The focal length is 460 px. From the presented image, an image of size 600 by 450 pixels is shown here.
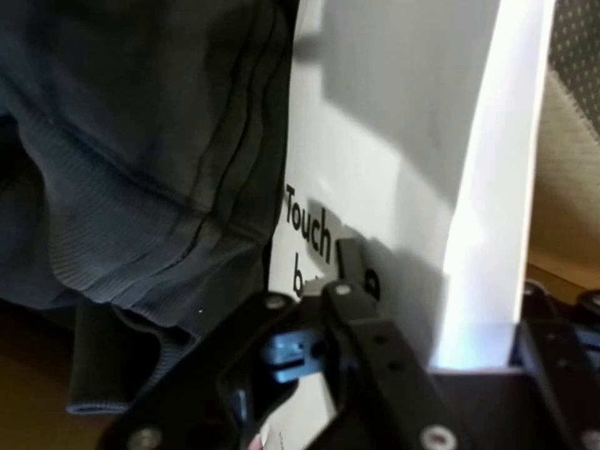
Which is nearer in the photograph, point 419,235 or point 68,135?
point 419,235

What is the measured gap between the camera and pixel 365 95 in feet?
0.501

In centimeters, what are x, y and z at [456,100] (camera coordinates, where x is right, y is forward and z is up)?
(3.8, 10.8, 3.0)

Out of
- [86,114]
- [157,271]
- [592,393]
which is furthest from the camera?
[157,271]

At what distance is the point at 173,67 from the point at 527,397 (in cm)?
17.8

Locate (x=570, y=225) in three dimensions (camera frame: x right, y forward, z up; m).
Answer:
(0.176, 0.287, 0.000)

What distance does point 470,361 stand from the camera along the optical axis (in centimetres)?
11.3

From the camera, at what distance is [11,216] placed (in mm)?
248

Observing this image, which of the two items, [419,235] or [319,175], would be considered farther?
[319,175]

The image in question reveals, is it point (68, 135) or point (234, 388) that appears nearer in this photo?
point (234, 388)

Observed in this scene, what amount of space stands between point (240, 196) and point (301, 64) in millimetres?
71

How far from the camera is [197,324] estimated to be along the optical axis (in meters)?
0.265

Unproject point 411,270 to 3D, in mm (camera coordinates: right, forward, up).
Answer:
(31, 125, -13)

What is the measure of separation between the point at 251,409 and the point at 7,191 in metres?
0.207

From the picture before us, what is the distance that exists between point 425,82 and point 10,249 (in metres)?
0.233

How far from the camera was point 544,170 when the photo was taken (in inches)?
10.22

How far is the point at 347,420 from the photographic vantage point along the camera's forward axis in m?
0.084

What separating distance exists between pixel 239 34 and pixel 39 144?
96 millimetres

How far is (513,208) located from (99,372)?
0.760 ft

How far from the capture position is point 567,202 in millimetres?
265

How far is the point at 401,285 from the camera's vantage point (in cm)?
13.0

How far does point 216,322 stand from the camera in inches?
10.76

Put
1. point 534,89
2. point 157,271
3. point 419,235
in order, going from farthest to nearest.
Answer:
1. point 157,271
2. point 419,235
3. point 534,89
